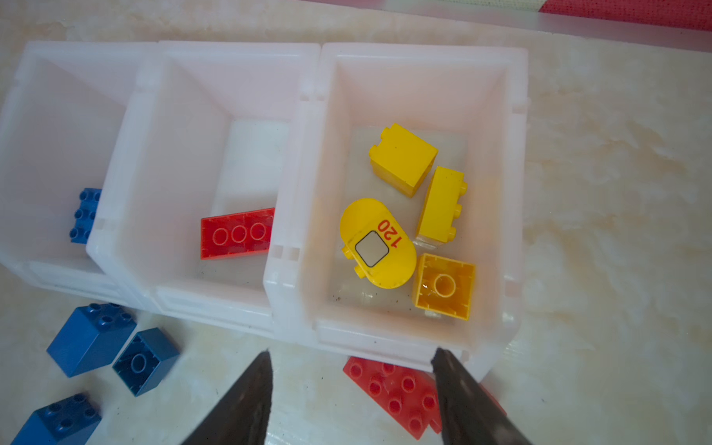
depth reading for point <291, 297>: 5.8 inches
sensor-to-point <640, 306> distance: 7.5 inches
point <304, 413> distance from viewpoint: 8.1 inches
